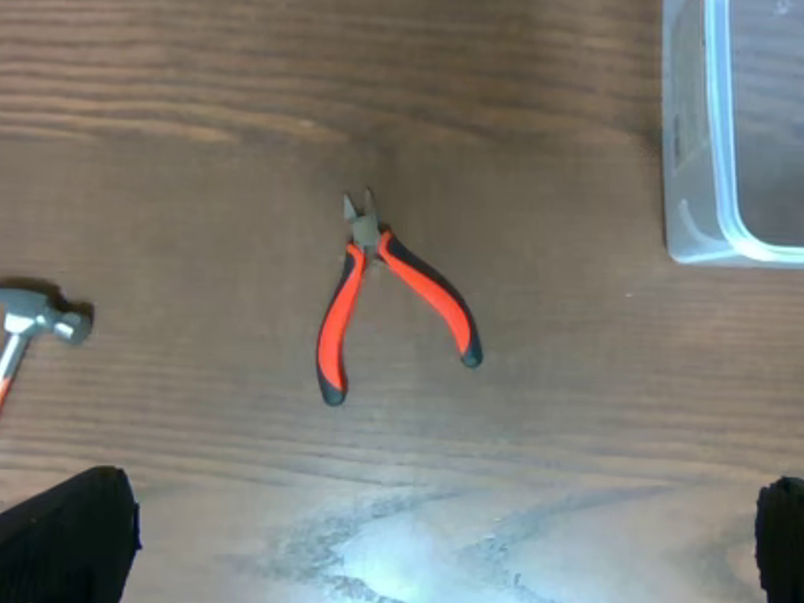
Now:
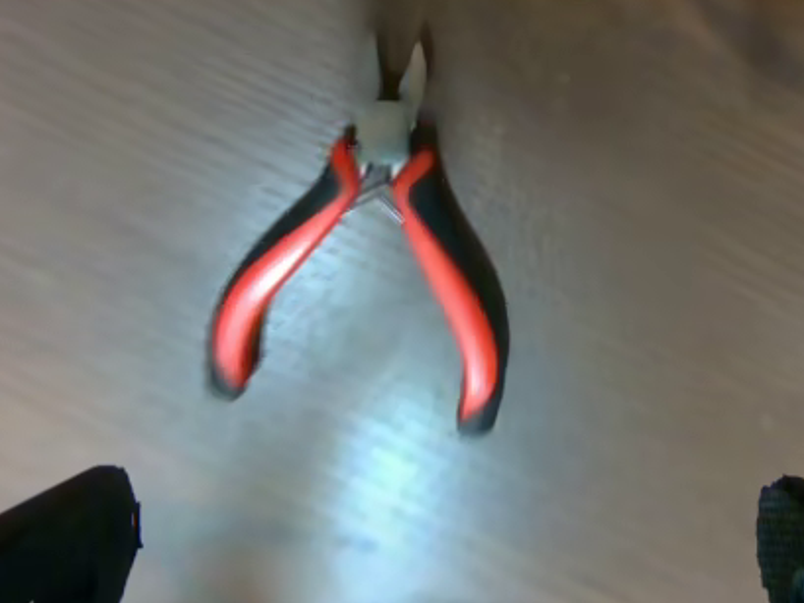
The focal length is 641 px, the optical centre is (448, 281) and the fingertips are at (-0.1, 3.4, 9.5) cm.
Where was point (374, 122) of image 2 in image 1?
[359, 229]
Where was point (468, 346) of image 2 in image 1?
[448, 317]
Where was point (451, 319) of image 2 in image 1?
[433, 306]
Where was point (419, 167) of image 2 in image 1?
[387, 237]
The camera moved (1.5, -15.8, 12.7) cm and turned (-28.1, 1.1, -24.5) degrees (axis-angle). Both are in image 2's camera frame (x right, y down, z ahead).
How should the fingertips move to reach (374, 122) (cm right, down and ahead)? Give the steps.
Match in image 1: (359, 229)
Lens distortion: small
Corrected for the turn = (359, 229) rotated by (28.1, -1.1, 24.5) degrees = (440, -166)
Disparity in y = -166 - 122 = -288 px
Pixels from centre = -166 - 281 = -447 px
Depth = (focal length · move down - pixels from centre · move ahead) / disparity = (641 · (-15.8) - (-447) · 12.7) / (-288) = (-10127.8 - (-5676.9)) / (-288) = -4450.9 / (-288) = 15.5 cm
Right of the camera = (x - centre x) · depth / focal length = (374 - 448) · 15.5 / 641 = -1.8 cm
Down from the camera = (y - centre y) · depth / focal length = (122 - 281) · 15.5 / 641 = -3.8 cm
From the fingertips = (right, down, depth) - fingertips = (-1.8, -3.8, 15.5) - (-0.1, 3.4, 9.5) = (-1.7, -7.2, 6.0) cm
Between the fingers? no
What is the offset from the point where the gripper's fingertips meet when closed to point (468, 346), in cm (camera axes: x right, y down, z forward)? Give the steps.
Match in image 1: (448, 317)
Lens distortion: small
Corrected for the turn = (448, 317) rotated by (28.1, -1.1, 24.5) degrees = (491, -12)
Disparity in y = -12 - 346 = -358 px
Pixels from centre = -12 - 281 = -293 px
Depth = (focal length · move down - pixels from centre · move ahead) / disparity = (641 · (-15.8) - (-293) · 12.7) / (-358) = (-10127.8 - (-3721.1)) / (-358) = -6406.7 / (-358) = 17.9 cm
Right of the camera = (x - centre x) · depth / focal length = (468 - 448) · 17.9 / 641 = 0.6 cm
Down from the camera = (y - centre y) · depth / focal length = (346 - 281) · 17.9 / 641 = 1.8 cm
From the fingertips = (right, down, depth) - fingertips = (0.6, 1.8, 17.9) - (-0.1, 3.4, 9.5) = (0.7, -1.6, 8.4) cm
Between the fingers? no
